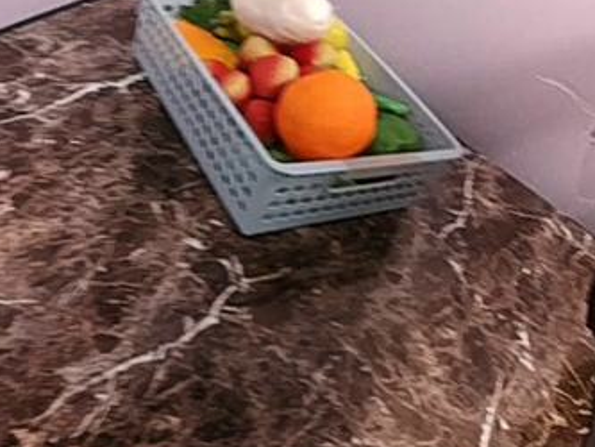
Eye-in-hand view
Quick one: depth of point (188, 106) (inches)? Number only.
20.5

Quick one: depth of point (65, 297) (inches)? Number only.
15.2

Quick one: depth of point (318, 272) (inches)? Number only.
19.1

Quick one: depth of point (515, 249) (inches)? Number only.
24.1

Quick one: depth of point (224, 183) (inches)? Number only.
19.4

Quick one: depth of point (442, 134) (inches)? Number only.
21.6

